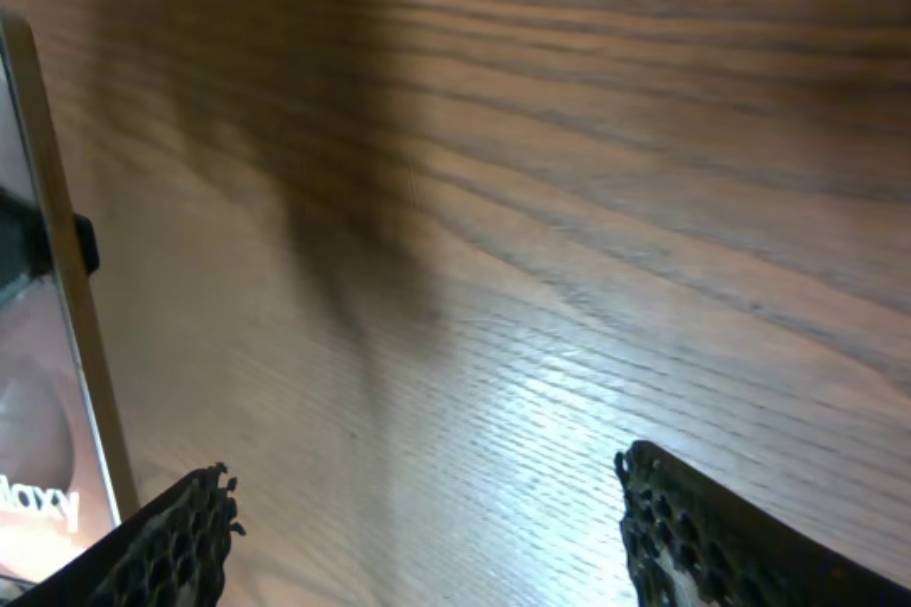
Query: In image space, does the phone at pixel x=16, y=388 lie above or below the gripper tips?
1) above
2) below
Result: 1) above
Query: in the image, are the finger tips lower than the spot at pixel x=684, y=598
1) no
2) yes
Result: 1) no
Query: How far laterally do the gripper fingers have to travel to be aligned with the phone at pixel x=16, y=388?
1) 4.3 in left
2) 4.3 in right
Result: 1) 4.3 in left
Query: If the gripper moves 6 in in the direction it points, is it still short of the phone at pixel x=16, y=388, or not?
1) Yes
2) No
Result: 2) No
